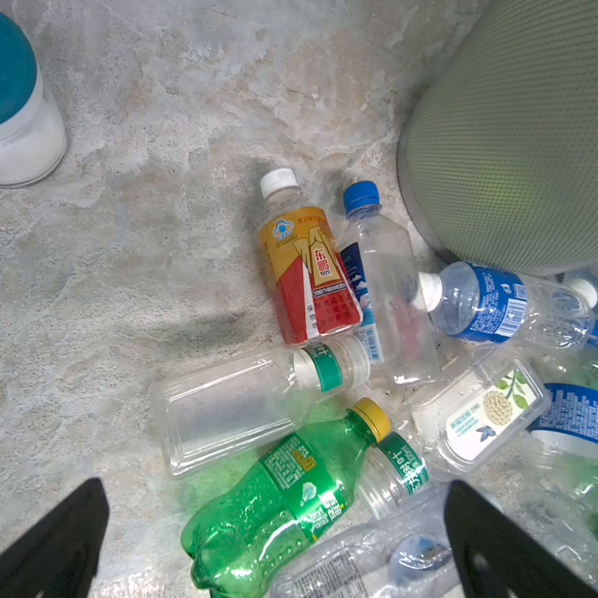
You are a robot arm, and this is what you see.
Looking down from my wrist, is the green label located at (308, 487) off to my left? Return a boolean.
false

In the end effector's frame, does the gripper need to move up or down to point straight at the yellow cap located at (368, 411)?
It's down.

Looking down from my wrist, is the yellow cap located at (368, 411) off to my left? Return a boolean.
false

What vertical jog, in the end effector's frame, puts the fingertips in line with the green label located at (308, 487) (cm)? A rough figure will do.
Move the gripper 12 centimeters down.

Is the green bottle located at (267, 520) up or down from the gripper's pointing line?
The gripper should go down.

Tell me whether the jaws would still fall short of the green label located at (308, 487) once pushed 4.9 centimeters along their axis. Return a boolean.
true

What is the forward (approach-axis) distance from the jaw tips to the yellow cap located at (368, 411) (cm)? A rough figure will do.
It's 14 centimeters.

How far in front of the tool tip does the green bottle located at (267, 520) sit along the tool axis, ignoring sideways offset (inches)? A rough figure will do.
Roughly 3 inches ahead of the tips.

